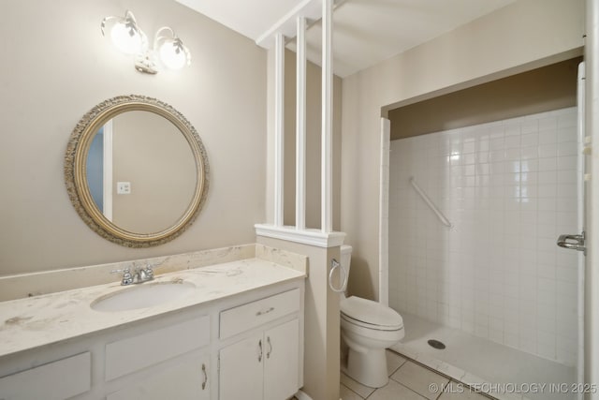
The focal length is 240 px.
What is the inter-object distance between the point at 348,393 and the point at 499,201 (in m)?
2.08

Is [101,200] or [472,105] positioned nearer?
[101,200]

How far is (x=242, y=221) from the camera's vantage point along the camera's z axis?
176 cm

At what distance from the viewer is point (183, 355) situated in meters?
1.01

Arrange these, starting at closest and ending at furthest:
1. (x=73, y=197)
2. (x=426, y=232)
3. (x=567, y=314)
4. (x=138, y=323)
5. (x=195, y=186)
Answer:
(x=138, y=323), (x=73, y=197), (x=195, y=186), (x=567, y=314), (x=426, y=232)

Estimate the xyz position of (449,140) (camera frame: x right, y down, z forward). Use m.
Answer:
(1.58, -0.62, 2.49)

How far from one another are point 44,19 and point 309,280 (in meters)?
1.86

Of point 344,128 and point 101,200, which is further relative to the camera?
point 344,128

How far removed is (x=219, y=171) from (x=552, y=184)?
2.64 m

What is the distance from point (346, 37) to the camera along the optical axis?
182 cm

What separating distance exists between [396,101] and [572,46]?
96 cm

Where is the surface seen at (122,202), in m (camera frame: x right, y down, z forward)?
(-0.97, 0.02, 1.30)

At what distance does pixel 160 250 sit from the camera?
1415mm

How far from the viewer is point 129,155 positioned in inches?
52.0

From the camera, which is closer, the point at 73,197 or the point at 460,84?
the point at 73,197

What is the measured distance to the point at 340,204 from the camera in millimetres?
2381

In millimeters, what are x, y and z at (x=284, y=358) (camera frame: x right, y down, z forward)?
(-81, 886, 1328)

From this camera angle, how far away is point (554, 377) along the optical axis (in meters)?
1.71

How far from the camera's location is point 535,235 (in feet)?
6.59

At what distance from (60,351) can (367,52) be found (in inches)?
98.3

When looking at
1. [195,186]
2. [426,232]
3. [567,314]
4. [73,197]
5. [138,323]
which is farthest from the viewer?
[426,232]

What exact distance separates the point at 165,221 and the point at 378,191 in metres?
1.64

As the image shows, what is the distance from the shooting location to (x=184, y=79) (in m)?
1.51
